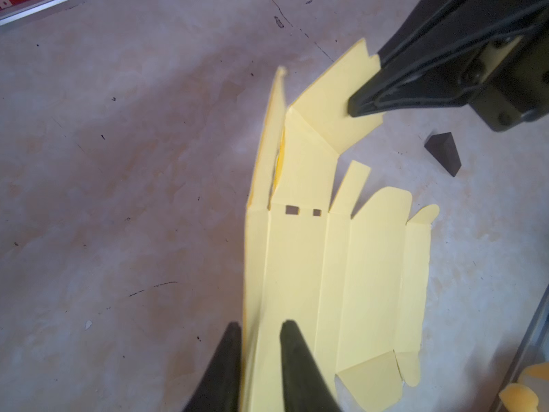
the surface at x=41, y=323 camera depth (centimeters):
20.6
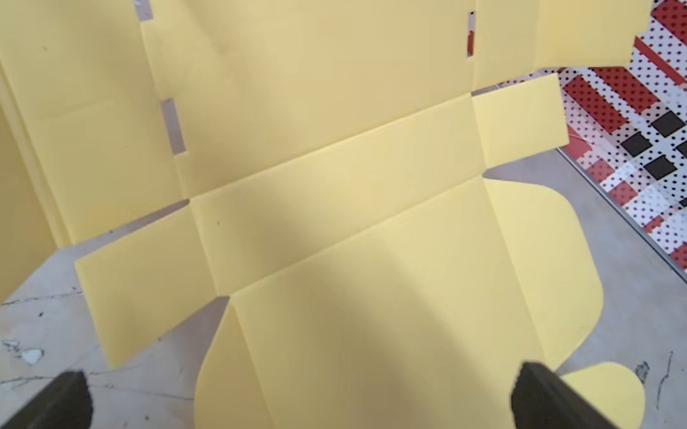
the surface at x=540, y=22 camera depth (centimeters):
22.1
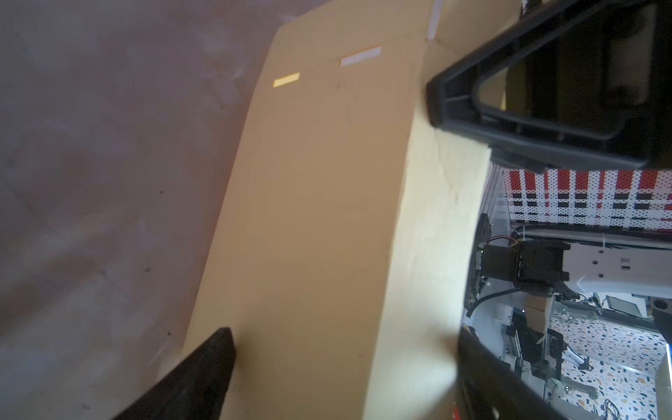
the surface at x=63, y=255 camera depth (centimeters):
9.9
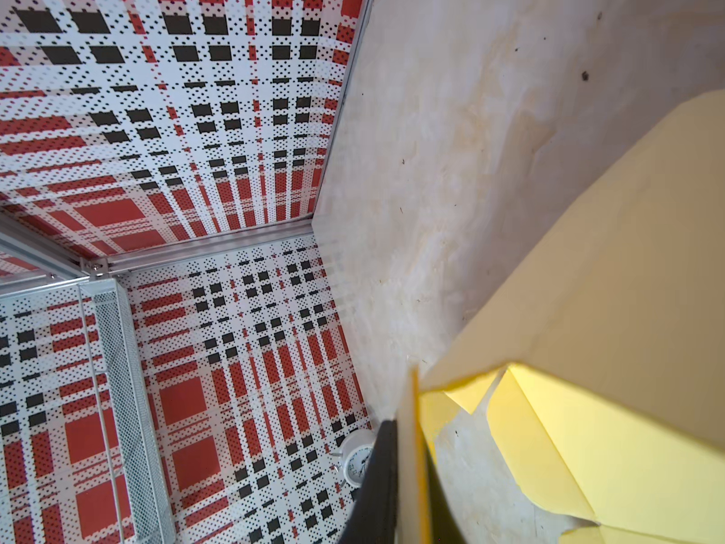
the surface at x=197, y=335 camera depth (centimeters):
70.3
